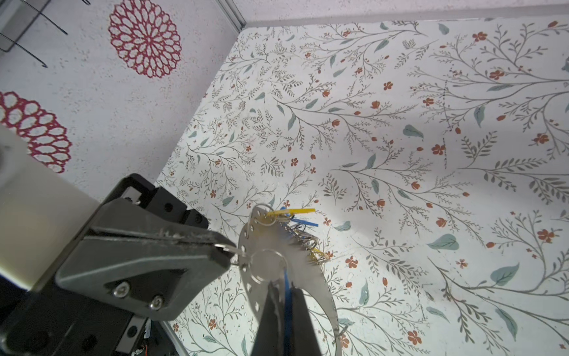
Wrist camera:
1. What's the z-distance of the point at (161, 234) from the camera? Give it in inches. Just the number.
4.1
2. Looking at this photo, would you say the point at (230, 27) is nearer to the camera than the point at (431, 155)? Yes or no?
No.
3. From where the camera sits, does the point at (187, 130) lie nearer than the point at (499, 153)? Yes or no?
No.
